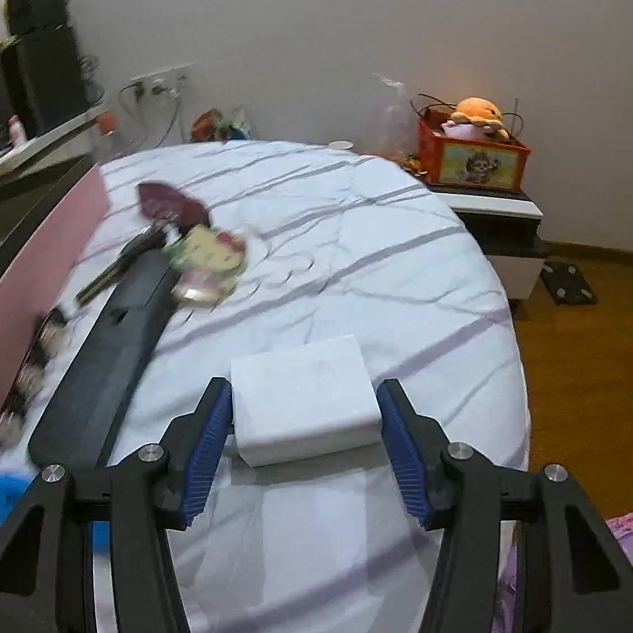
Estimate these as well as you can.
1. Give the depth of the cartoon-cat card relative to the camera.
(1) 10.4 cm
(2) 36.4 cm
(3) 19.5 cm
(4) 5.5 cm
(3)
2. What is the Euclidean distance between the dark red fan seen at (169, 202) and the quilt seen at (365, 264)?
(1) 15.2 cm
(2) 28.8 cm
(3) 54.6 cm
(1)
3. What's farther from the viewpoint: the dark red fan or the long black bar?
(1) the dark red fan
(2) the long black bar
(1)
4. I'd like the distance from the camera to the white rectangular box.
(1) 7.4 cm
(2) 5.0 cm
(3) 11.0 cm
(3)
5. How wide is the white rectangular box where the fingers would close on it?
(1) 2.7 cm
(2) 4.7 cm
(2)
